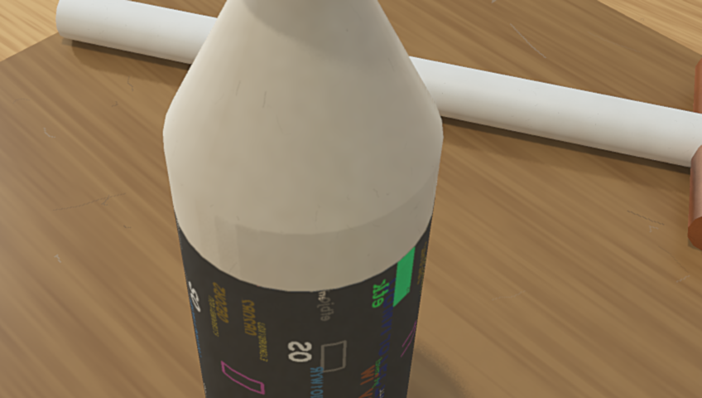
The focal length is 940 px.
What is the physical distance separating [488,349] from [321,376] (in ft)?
0.432

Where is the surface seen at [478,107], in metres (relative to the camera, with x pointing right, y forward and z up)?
(0.060, 0.443, 0.043)

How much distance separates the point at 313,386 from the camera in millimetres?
262

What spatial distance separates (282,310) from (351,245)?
1.14 inches

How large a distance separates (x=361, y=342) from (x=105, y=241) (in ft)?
0.617

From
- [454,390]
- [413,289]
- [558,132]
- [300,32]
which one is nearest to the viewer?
[300,32]

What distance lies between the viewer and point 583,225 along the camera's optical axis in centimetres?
41.9

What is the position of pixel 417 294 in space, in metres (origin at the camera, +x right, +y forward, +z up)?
(0.019, 0.265, -0.027)

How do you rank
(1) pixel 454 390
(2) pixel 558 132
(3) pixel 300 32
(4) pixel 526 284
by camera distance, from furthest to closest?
1. (2) pixel 558 132
2. (4) pixel 526 284
3. (1) pixel 454 390
4. (3) pixel 300 32

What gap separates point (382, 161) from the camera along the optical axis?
21.2 centimetres

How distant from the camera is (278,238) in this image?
0.702 ft

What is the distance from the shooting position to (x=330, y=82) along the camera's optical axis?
7.89 inches

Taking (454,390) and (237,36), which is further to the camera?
(454,390)

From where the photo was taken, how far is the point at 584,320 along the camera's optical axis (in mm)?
385

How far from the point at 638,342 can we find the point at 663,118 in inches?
4.36

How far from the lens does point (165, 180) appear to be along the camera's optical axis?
1.410 feet

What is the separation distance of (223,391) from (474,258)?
15.6 centimetres

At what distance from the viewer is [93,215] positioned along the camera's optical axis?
1.360ft

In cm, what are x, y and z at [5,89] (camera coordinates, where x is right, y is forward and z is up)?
(-17.1, 46.7, 5.4)

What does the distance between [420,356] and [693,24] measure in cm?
27.2

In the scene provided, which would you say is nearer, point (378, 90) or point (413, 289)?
point (378, 90)

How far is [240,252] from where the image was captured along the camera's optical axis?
222mm
